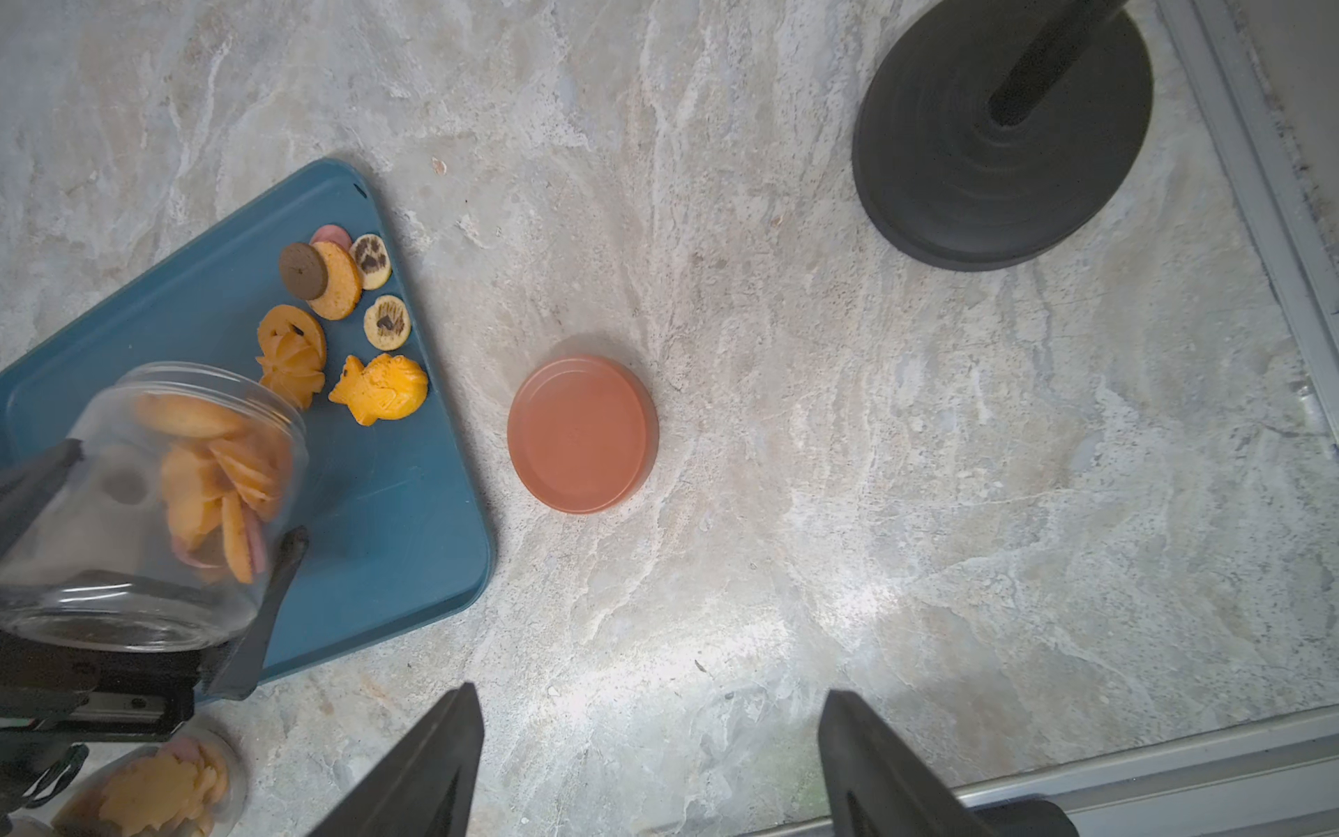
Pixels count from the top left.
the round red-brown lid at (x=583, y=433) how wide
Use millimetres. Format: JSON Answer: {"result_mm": 86}
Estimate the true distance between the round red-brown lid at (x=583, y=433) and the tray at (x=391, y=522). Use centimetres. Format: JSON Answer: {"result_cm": 14.5}
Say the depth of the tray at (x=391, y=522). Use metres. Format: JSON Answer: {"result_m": 0.300}
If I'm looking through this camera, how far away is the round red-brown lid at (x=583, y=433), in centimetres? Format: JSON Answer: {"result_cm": 25.7}
